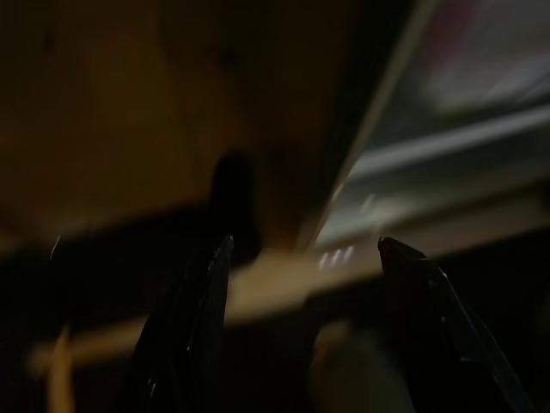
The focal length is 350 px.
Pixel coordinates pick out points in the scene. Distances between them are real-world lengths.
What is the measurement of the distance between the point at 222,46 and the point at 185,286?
2.677 ft

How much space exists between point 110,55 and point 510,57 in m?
0.808

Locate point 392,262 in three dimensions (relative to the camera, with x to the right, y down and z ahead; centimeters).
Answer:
(3.0, 1.5, 9.2)

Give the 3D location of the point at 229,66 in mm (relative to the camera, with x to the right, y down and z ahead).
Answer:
(-107, -312, 782)

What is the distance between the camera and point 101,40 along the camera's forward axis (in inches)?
32.14

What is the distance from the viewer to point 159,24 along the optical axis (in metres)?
0.816

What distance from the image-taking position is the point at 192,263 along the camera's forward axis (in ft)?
0.302

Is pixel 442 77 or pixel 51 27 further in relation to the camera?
pixel 51 27

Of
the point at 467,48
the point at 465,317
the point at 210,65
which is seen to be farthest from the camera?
the point at 210,65

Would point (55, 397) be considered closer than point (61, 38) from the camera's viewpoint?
Yes

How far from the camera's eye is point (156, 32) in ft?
2.672

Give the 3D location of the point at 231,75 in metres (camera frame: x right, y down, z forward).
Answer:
(-0.100, -0.290, 0.775)

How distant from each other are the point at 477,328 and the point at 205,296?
56mm

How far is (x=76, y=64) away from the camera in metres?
0.808

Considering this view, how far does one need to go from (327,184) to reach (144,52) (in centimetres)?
72.3

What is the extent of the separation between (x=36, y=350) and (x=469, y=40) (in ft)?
2.213

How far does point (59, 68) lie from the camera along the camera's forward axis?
808 mm

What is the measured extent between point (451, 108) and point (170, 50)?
0.682 m

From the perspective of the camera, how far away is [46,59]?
81.1 centimetres

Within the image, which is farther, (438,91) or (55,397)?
(55,397)

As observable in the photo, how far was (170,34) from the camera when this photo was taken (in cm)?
79.9

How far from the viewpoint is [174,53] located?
0.798m

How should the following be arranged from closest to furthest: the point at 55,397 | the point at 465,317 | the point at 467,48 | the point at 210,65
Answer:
the point at 465,317
the point at 467,48
the point at 55,397
the point at 210,65
